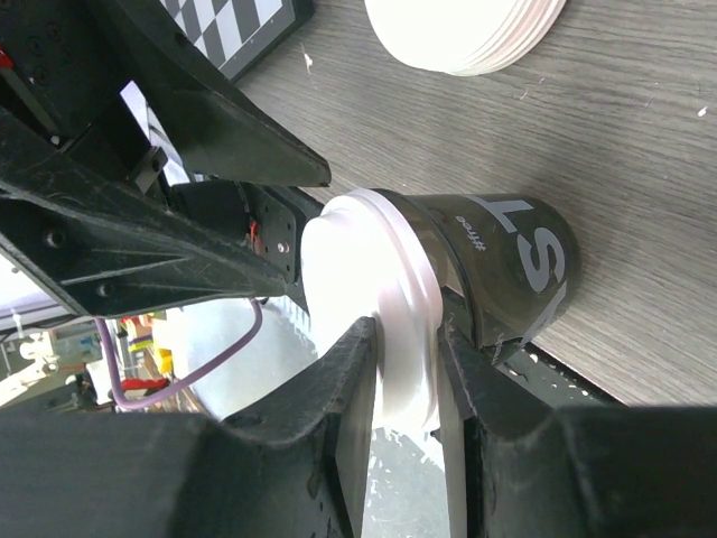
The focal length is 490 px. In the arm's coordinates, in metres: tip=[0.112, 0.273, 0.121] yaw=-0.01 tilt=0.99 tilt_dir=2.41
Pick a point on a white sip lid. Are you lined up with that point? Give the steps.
White sip lid: pixel (370, 277)
Where the gripper would land, going straight down: (542, 286)
Gap right in the picture ≈ -0.006 m
Gap up in the picture ≈ 0.018 m
Picture right, in the arm's axes = (cos(yaw), sin(yaw)) = (cos(-0.01), sin(-0.01)) = (1.000, -0.010)
Picture up, in the arm's axes = (-sin(yaw), cos(yaw)) = (0.010, 1.000)
Move = gap right × picture right + gap up × picture up = -0.006 × (1.000, -0.010) + 0.018 × (0.010, 1.000) = (-0.006, 0.018) m
Target = tip + move = (0.112, 0.273) + (-0.006, 0.018) = (0.106, 0.291) m
Length of the move = √((-0.006)² + 0.018²) = 0.019 m
Lined up (within 0.02 m)? 0.019 < 0.02, so yes
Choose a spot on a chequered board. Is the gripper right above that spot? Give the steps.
Chequered board: pixel (231, 27)
Where the gripper would land, going straight down: (542, 286)
Gap right in the picture ≈ -0.307 m
Gap up in the picture ≈ 0.139 m
Picture right, in the arm's axes = (cos(yaw), sin(yaw)) = (cos(-0.01), sin(-0.01)) = (1.000, -0.010)
Picture up, in the arm's axes = (-sin(yaw), cos(yaw)) = (0.010, 1.000)
Move = gap right × picture right + gap up × picture up = -0.307 × (1.000, -0.010) + 0.139 × (0.010, 1.000) = (-0.306, 0.142) m
Target = tip + move = (0.112, 0.273) + (-0.306, 0.142) = (-0.194, 0.415) m
Length of the move = √((-0.306)² + 0.142²) = 0.337 m
Lined up (within 0.02 m)? 0.337 ≥ 0.02, so no
